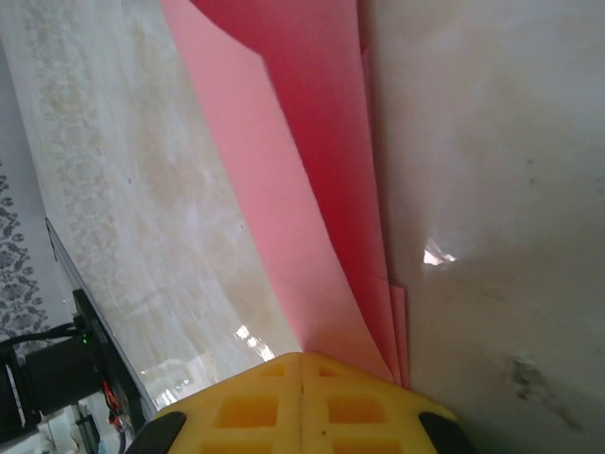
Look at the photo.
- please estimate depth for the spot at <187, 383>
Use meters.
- approximately 0.189 meters
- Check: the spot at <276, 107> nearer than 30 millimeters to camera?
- nope
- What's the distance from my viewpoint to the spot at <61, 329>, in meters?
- approximately 0.357 meters
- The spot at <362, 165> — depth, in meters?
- approximately 0.066 meters
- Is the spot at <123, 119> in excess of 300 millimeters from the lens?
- nope
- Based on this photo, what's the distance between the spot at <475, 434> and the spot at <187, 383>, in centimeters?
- approximately 16.1 centimeters
